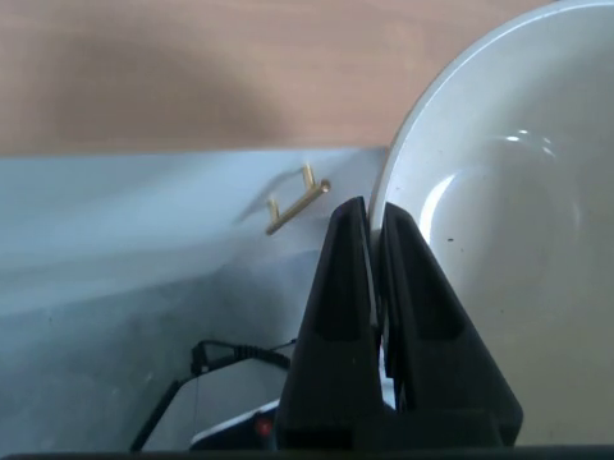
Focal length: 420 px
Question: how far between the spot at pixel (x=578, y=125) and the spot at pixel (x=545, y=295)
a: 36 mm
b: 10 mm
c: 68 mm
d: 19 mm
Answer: c

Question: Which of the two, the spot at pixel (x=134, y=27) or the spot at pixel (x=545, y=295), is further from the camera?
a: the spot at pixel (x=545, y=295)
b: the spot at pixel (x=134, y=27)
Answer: b

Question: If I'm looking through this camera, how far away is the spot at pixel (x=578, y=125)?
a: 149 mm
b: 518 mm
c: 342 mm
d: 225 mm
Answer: a

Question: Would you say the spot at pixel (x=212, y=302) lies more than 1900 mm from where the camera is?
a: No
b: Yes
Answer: a

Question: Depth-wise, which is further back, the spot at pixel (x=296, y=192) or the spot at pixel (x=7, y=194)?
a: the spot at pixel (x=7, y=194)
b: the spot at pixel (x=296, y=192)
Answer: b

